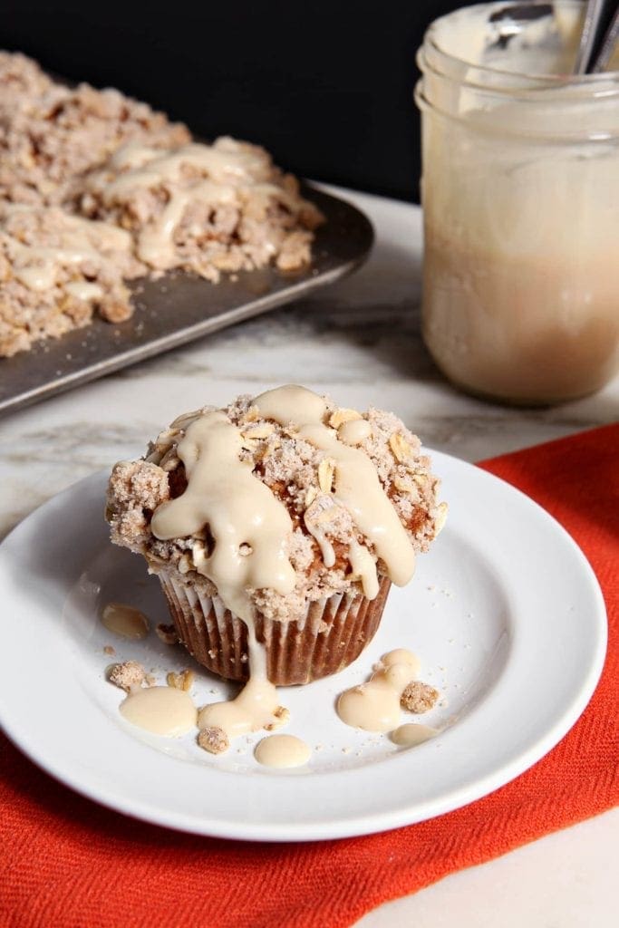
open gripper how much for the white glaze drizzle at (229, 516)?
About 1.2 inches, judging by the image.
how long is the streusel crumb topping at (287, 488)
Best guess, 3.3 inches.
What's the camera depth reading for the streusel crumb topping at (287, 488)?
The camera is 18.2 inches from the streusel crumb topping at (287, 488).
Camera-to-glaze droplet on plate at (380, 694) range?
About 18.8 inches from the camera.
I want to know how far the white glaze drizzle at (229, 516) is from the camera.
The camera is 17.9 inches from the white glaze drizzle at (229, 516).
